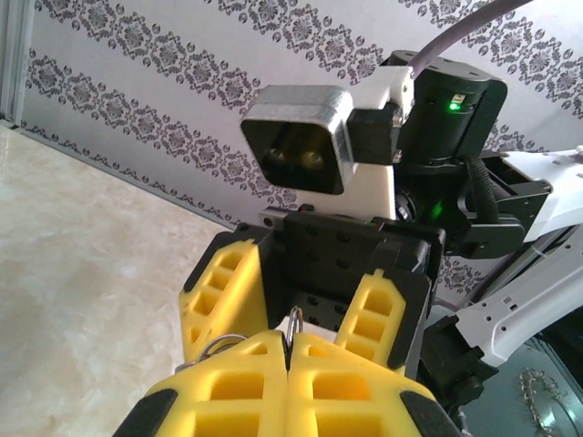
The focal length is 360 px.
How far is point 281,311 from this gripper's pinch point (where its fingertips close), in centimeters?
11.3

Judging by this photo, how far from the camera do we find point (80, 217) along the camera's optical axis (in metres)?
0.498

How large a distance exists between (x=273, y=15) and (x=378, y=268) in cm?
53.2

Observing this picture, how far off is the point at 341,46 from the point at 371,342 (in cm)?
55.1

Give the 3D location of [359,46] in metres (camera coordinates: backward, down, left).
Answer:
(-0.567, -0.278, -0.118)

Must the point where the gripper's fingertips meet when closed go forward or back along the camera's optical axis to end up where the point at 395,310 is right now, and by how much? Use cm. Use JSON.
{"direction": "forward", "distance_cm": 3.7}

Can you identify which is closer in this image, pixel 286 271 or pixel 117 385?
pixel 286 271

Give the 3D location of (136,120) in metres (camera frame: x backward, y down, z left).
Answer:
(-0.648, -0.183, 0.271)

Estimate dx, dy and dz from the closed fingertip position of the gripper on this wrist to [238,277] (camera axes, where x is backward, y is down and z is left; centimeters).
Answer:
(-6.8, -0.9, 2.2)

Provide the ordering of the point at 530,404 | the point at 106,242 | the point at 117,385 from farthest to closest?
1. the point at 530,404
2. the point at 106,242
3. the point at 117,385

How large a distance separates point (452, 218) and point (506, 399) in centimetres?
57.8

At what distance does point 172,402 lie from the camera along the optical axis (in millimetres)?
60

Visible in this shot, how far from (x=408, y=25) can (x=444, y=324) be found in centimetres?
44.5

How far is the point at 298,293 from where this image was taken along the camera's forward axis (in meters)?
0.200

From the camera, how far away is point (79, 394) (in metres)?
0.327

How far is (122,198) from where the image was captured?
0.572 metres

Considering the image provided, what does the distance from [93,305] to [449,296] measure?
0.724 metres

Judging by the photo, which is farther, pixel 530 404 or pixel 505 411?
pixel 530 404

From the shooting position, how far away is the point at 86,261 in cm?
44.5

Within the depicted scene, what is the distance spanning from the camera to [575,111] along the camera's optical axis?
60.1cm

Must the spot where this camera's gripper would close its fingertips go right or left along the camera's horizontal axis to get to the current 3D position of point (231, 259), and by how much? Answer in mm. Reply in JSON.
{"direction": "left", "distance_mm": 26}

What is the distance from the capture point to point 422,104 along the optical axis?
195 millimetres

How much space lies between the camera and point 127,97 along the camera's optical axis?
62.8 cm

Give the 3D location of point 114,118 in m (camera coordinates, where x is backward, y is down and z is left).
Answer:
(-0.648, -0.187, 0.312)

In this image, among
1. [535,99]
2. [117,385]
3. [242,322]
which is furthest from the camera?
[535,99]

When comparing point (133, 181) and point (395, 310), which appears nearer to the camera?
point (395, 310)

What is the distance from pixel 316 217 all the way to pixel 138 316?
32.5cm
